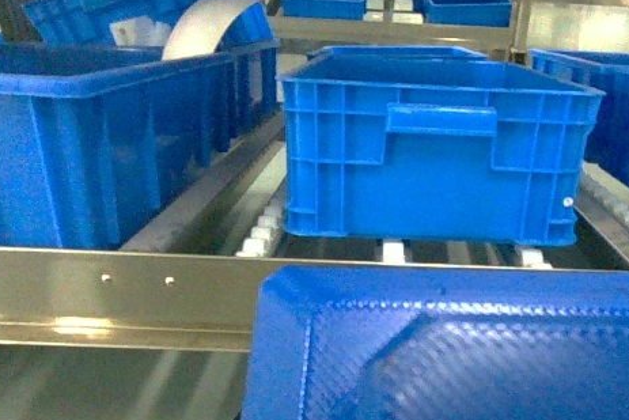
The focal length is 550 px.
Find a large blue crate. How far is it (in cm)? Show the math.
Location: (446, 148)
Edges: (288, 143), (580, 154)
Size in pixels = sqrt((580 - 288)^2 + (154 - 143)^2) = 292 px
Physical size: about 28.6 cm
Depth = focal length * physical size / size in pixels = 550 * 28.6 / 292 = 53.9 cm
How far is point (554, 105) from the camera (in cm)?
51.2
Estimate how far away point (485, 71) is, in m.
0.891
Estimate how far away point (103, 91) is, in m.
0.454
